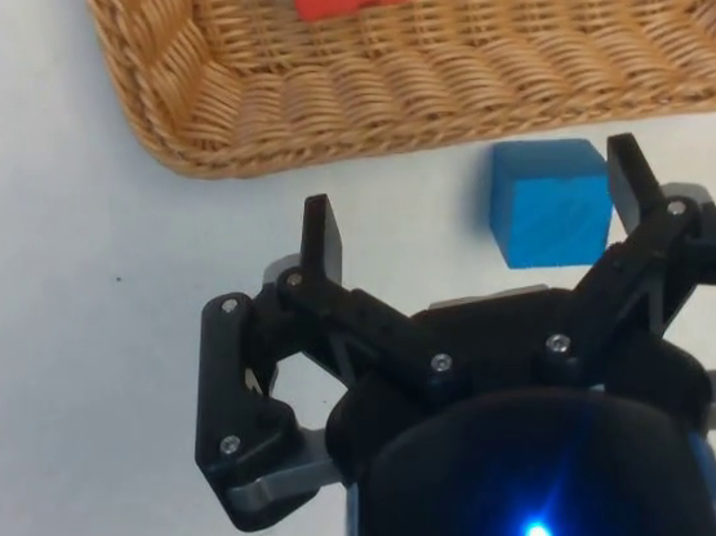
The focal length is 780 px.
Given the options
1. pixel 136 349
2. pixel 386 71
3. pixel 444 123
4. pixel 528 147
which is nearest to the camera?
pixel 444 123

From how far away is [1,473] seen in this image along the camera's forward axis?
500 millimetres

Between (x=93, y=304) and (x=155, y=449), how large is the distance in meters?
0.111

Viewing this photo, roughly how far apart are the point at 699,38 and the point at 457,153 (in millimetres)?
122

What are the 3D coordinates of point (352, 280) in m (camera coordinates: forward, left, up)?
(0.443, 0.003, -0.007)

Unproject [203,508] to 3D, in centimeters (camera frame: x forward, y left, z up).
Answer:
(52.6, 10.4, -16.2)

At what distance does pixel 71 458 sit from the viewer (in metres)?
0.497

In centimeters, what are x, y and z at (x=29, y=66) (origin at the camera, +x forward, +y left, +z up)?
(37.6, 15.5, 9.5)

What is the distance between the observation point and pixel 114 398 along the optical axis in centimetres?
47.6

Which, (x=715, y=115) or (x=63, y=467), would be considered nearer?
(x=715, y=115)

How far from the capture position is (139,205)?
414mm

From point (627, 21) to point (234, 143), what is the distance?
0.620 feet

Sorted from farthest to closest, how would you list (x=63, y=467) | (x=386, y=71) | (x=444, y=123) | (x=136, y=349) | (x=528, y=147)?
(x=63, y=467), (x=136, y=349), (x=528, y=147), (x=386, y=71), (x=444, y=123)

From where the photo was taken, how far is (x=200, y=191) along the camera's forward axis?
411mm

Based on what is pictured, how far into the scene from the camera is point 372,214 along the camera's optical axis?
424 mm

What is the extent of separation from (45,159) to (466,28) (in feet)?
0.709

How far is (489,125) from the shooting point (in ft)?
1.107

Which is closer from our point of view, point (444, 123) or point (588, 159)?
point (444, 123)

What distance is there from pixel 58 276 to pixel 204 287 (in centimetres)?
7.8

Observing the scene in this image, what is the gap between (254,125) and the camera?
1.130ft

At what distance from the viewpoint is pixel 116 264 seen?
1.412 feet

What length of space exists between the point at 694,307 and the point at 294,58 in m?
0.277

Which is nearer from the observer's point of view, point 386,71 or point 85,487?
point 386,71
